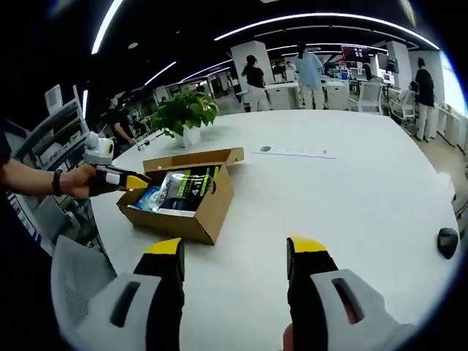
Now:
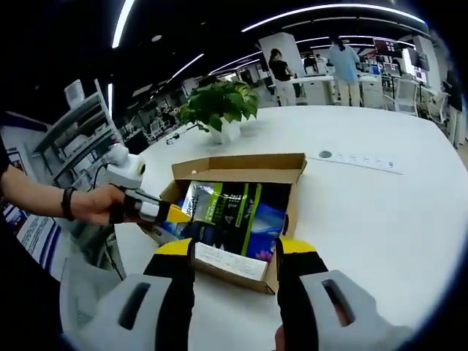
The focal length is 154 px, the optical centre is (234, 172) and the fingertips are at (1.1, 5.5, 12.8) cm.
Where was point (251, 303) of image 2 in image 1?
[197, 252]
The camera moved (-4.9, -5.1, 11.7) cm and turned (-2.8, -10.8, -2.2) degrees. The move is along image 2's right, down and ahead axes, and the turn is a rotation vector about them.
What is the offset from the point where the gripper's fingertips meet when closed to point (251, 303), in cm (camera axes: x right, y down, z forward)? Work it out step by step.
Match in image 1: (197, 252)
Lens distortion: too large to triangulate
Depth by eye ≈ 16.7 cm
Right of the camera ≈ 2.5 cm
Down from the camera ≈ 19.4 cm
Offset = (right, down, depth) - fingertips = (2.5, 19.4, 16.7) - (1.1, 5.5, 12.8) = (1.4, 13.9, 3.9) cm
If I closed now, would that point be between the fingertips? no
